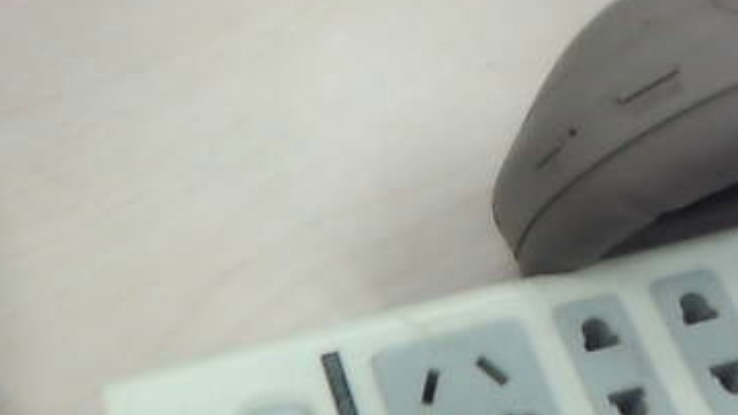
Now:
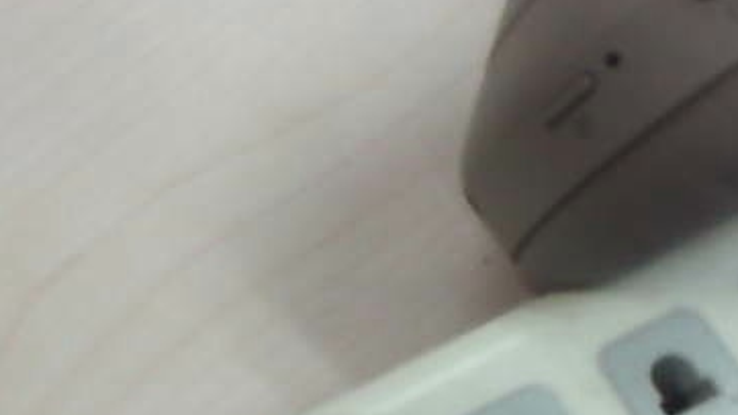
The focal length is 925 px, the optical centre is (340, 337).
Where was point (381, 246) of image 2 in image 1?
[443, 258]
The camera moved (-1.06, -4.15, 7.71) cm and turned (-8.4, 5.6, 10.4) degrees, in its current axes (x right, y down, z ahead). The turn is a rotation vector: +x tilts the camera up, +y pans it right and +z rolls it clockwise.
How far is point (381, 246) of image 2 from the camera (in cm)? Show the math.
Same point in image 1: (443, 258)
Lens distortion: small
With the camera's turn undone = (443, 258) rotated by (8.4, -5.6, -10.4) degrees = (325, 111)
Parallax in y = 111 − 246 = -135 px
Pixels from centre = 111 − 337 = -226 px
Depth = (focal length × move down − pixels from centre × move ahead) / parallax = (925 × (-4.15) − (-226) × 7.71) / (-135) = (-3838.75 − (-1742.46)) / (-135) = -2096.29 / (-135) = 15.5 cm
